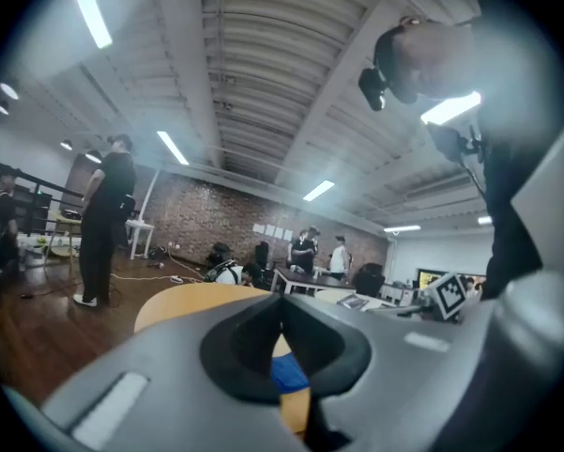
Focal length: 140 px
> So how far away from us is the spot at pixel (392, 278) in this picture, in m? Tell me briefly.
4.12 metres from the camera.
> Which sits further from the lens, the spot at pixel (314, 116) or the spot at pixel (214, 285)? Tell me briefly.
That would be the spot at pixel (314, 116).
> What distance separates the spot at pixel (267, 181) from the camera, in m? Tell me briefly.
It's 3.99 metres away.
